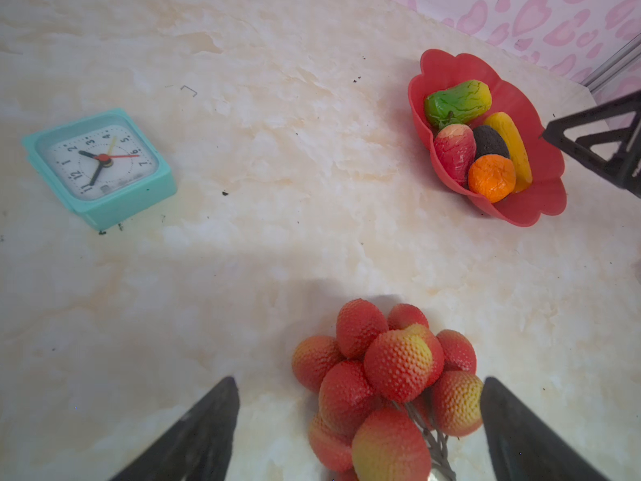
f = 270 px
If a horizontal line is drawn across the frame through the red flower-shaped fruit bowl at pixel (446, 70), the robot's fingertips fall below it.
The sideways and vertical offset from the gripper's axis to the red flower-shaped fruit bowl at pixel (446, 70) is 12.8 cm to the right and 11.0 cm up.
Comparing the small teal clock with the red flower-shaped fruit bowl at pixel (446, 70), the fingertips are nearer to the small teal clock.
